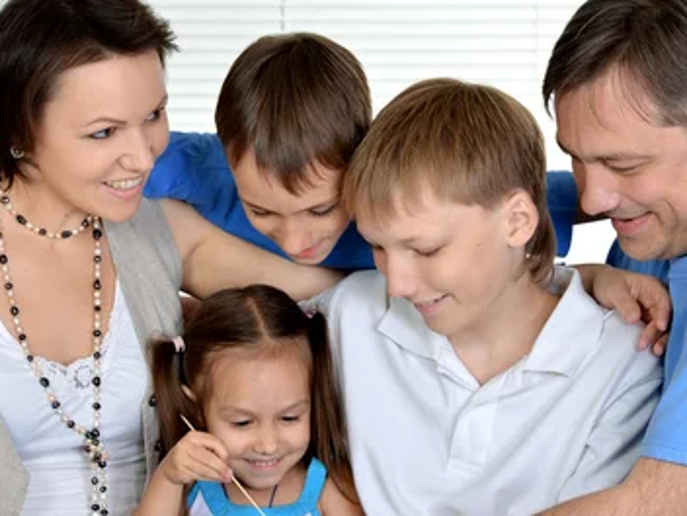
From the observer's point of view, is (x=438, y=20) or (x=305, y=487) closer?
(x=305, y=487)

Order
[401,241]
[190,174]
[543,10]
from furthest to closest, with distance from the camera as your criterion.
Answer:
[543,10] → [190,174] → [401,241]

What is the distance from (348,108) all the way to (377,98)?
7.80ft

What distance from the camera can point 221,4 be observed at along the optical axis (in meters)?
4.63

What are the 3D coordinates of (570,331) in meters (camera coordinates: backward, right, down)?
(-2.17, 0.33, 0.10)

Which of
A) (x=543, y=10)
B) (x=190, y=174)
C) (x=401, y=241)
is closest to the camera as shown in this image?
(x=401, y=241)

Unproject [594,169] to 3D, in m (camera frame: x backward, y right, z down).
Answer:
(-2.09, 0.35, -0.12)

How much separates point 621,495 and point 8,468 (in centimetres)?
88

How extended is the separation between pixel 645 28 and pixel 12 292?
1005 millimetres

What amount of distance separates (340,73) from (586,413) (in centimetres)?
63

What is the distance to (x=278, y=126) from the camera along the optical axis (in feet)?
7.30

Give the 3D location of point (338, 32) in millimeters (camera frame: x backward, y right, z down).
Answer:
(-4622, -15, -686)

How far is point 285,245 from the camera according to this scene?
2302 mm

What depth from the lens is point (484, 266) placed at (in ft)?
6.92

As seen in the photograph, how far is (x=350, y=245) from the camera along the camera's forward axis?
2436 mm

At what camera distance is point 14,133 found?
7.26ft

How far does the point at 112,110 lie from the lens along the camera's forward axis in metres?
2.16

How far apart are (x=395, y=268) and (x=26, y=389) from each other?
0.59 meters

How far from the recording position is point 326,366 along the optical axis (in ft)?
7.55

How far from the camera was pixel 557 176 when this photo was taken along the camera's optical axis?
2508 mm

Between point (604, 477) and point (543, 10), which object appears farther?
point (543, 10)

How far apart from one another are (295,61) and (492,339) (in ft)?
1.68

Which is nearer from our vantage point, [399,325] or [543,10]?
[399,325]
